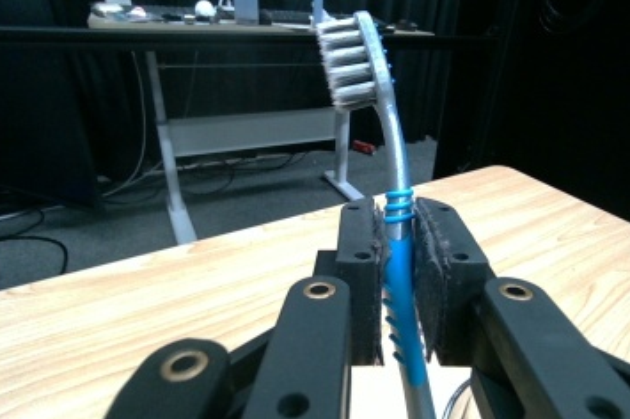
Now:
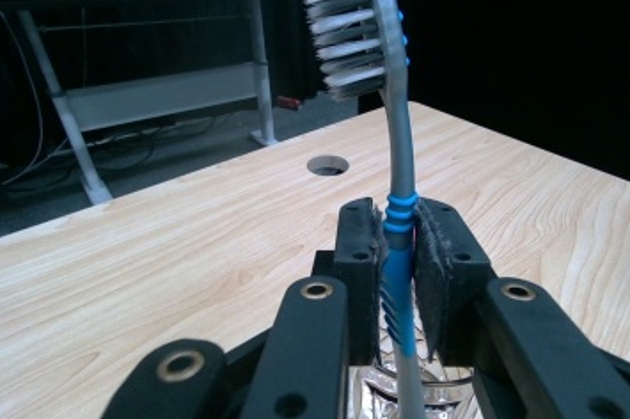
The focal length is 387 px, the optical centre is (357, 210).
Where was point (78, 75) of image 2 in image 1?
[182, 106]
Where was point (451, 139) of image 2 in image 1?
[554, 215]
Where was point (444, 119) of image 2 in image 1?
[544, 191]
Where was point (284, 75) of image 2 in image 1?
[363, 121]
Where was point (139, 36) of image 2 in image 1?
[239, 76]
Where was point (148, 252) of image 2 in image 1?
[224, 307]
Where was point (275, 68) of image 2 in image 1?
[356, 114]
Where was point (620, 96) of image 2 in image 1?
out of view
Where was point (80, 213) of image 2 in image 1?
[165, 252]
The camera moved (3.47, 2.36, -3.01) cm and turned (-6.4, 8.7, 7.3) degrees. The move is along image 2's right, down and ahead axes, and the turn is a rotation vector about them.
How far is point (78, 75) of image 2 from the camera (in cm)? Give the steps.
Match in image 1: (182, 106)
Lens distortion: small
Without the rotation = (182, 106) rotated by (6.4, -8.7, -7.3) degrees = (80, 77)
Parallax in x = 80 - 78 = 2 px, too small to triangulate
Depth ≈ 144.3 cm
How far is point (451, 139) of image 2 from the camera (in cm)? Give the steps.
Match in image 1: (554, 215)
Lens distortion: small
Without the rotation = (554, 215) rotated by (6.4, -8.7, -7.3) degrees = (483, 153)
Parallax in x = 483 - 451 = 32 px
Pixels from centre = 483 - 357 = 126 px
Depth = (focal length × move right - pixels from centre × move ahead) / parallax = (387 × 3.47 - 126 × (-3.01)) / 32 = (1342.89 - (-379.26)) / 32 = 1722.15 / 32 = 53.8 cm
